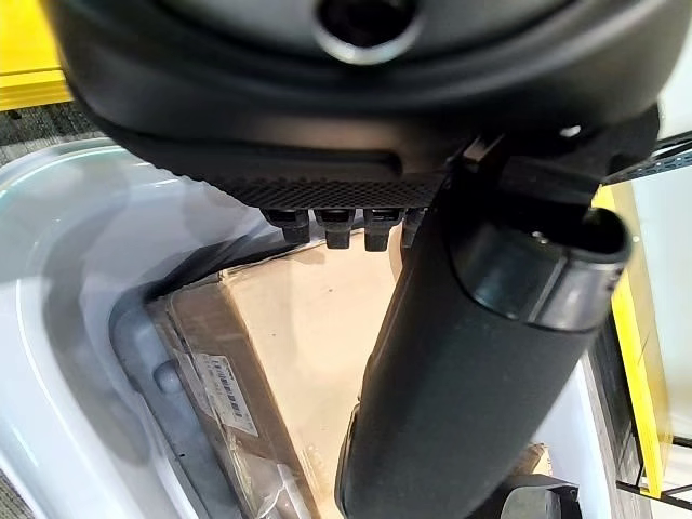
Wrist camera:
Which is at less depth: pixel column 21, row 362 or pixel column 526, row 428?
Pixel column 526, row 428
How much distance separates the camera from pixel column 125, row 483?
12.5 cm
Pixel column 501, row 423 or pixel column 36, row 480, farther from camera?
Pixel column 36, row 480
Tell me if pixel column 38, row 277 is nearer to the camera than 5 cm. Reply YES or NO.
NO
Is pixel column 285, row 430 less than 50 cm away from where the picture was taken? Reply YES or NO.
YES
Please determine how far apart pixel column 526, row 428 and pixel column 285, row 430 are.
20.4 cm
